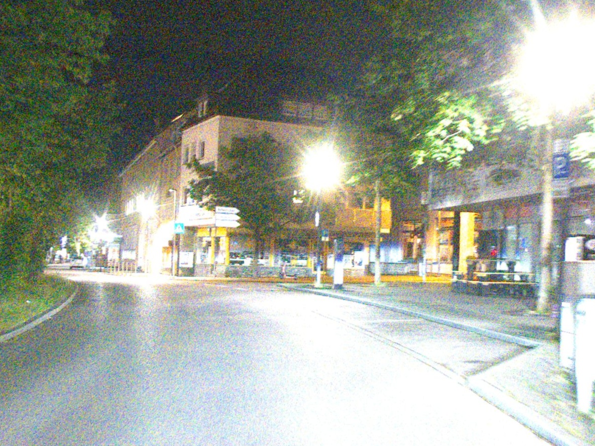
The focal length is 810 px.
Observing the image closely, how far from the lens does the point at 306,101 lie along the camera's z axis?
177 ft

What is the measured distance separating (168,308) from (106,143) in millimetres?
9617

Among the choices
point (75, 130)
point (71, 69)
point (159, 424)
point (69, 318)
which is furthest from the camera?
point (75, 130)

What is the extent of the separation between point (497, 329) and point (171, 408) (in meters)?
8.07

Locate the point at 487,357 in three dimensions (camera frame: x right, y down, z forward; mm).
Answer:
(2753, 1862, 11601)

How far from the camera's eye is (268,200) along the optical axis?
152ft

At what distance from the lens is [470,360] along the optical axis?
1148cm

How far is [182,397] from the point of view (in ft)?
27.9

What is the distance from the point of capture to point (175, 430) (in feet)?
23.1

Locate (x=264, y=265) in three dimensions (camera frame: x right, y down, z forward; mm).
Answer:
(-2156, 2661, 53617)

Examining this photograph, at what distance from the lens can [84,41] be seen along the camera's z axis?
14.8 meters

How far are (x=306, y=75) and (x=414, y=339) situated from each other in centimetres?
4531

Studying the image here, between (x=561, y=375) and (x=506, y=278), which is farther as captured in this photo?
(x=506, y=278)

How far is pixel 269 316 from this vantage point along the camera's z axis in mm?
19268

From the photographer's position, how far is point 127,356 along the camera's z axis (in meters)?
11.8

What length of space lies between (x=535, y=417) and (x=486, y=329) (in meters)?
7.60

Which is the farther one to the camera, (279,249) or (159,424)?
(279,249)

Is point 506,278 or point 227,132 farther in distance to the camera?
point 227,132

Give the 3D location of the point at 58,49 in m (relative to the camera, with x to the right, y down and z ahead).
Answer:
(-4.33, -3.02, 15.30)

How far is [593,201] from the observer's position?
77.1 ft

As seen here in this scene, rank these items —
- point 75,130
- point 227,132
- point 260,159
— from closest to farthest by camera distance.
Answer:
point 75,130
point 260,159
point 227,132

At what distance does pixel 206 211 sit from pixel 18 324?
3789 cm

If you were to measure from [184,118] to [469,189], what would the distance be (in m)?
41.9
